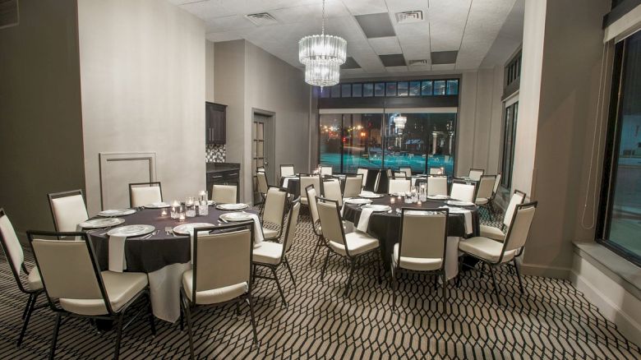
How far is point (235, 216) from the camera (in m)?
3.248
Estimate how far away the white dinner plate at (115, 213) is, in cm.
340.2
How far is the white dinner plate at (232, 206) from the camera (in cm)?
373.2
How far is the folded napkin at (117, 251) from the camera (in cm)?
252.0
